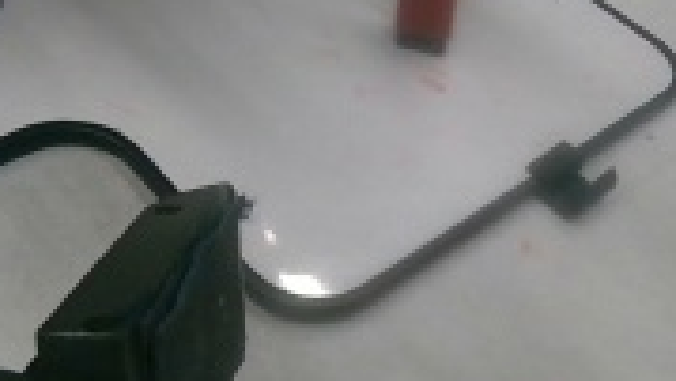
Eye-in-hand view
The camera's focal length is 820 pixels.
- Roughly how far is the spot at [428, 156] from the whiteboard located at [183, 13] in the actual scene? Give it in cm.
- roughly 8.3 cm
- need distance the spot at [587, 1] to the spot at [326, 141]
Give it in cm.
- About 11.4 cm.
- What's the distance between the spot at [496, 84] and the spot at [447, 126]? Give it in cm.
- It comes to 2.5 cm.
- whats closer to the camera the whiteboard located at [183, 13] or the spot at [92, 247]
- The nearer one is the spot at [92, 247].
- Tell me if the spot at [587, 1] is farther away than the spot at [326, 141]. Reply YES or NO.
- YES
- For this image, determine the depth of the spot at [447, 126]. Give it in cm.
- Close to 21.9 cm.
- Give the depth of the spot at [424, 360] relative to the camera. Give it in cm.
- Its depth is about 17.6 cm.
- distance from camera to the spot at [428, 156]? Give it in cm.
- Looks like 21.2 cm.
